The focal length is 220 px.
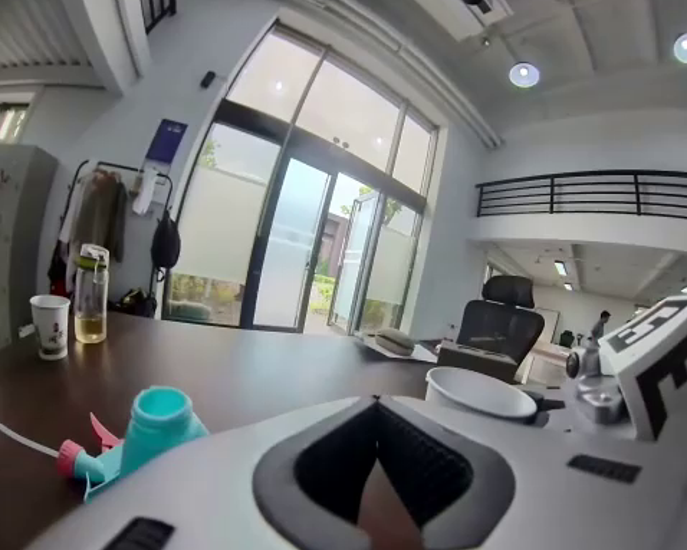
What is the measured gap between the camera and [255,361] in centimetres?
43.5

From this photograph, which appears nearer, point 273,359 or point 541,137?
point 273,359

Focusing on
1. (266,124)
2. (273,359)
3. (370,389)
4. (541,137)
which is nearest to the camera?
(370,389)

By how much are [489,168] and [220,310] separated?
5.621 meters

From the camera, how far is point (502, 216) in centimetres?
341.9

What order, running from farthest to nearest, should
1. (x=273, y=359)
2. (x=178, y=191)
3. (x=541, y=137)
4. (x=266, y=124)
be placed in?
(x=541, y=137), (x=266, y=124), (x=178, y=191), (x=273, y=359)

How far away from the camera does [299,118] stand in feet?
8.612

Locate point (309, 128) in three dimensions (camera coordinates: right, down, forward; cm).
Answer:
(-50.4, -201.3, 270.9)

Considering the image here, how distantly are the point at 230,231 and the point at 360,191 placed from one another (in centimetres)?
204.6

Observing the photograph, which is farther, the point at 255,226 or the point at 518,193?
the point at 518,193

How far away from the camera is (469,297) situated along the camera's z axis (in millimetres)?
4227

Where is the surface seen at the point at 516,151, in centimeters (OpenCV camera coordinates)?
(350.5, -268.0, 336.2)

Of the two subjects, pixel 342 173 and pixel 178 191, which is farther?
pixel 342 173

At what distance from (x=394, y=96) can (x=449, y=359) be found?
4387mm

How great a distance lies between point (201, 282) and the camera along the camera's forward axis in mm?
2383

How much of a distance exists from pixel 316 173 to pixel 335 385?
2.972 m

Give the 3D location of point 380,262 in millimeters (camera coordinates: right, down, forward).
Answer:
(585, -211, 3440)

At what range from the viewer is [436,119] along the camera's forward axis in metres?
3.555

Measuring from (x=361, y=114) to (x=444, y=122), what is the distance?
6.026ft

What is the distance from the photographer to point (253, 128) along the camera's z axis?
2.386 meters

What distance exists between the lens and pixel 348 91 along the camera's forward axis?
2886mm

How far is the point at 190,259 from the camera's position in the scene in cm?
229.4

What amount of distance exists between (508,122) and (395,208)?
350.6 centimetres
